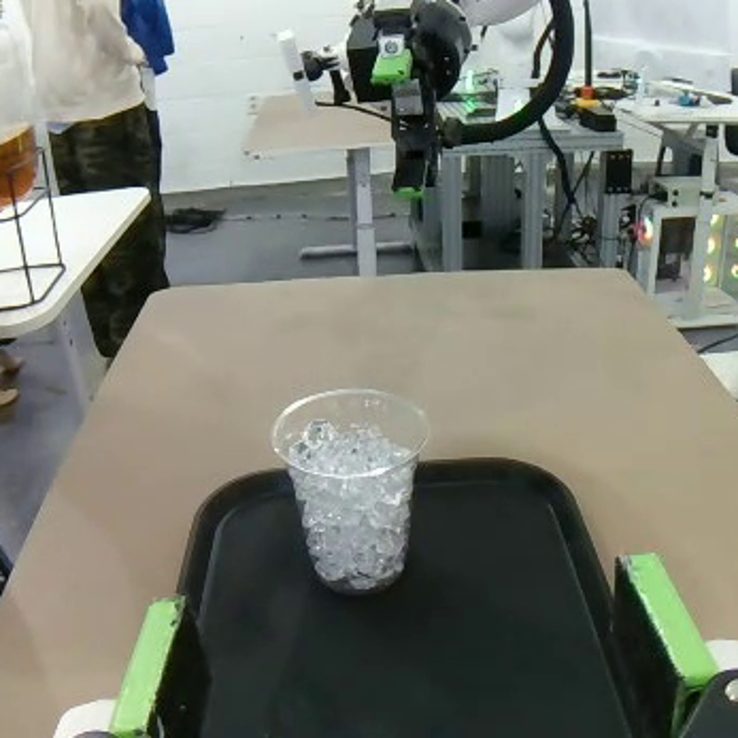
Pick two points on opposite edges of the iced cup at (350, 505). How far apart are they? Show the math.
Actual size ≈ 12.6 cm
Endpoints: (350, 390), (350, 592)
Apparent size = 592 - 390 = 202 px
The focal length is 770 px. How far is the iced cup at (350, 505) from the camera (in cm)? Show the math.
Depth = focal length × actual size / apparent size = 770 × 12.6 / 202 = 48.0 cm
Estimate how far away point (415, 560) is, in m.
0.495
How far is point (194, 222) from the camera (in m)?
3.897
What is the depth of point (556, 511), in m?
0.530
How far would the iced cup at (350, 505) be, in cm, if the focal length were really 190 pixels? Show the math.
Depth = focal length × actual size / apparent size = 190 × 12.6 / 202 = 11.9 cm
